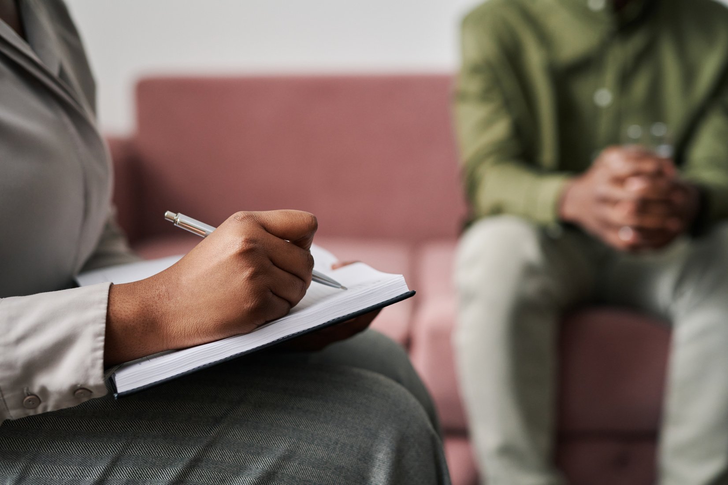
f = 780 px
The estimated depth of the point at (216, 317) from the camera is 49.3 cm.
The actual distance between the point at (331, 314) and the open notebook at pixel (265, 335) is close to 4.4 cm.
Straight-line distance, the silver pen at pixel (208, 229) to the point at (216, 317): 6.6 cm.
